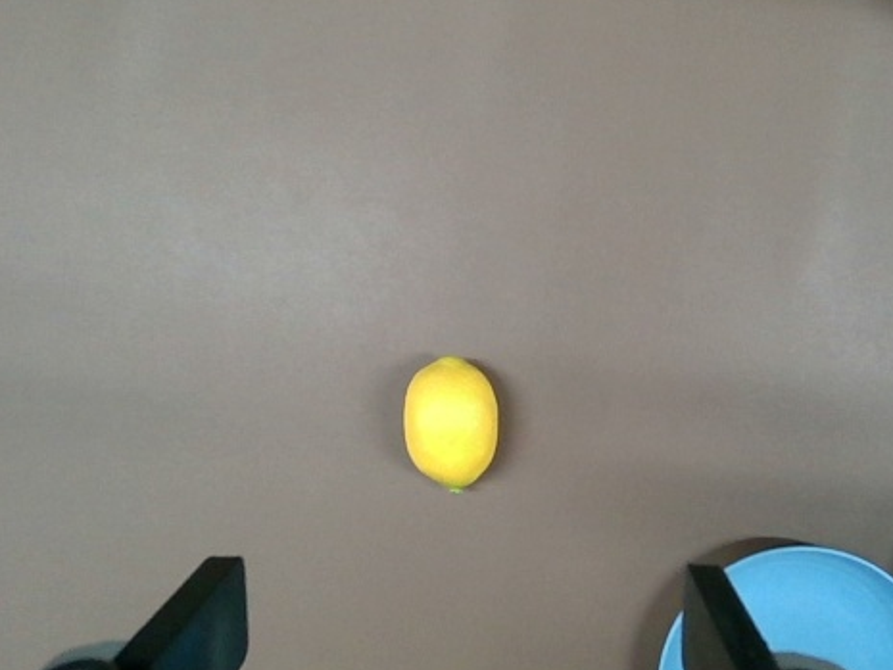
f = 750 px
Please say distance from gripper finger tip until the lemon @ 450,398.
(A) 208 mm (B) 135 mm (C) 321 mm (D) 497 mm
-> C
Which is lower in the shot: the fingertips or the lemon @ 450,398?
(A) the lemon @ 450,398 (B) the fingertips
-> B
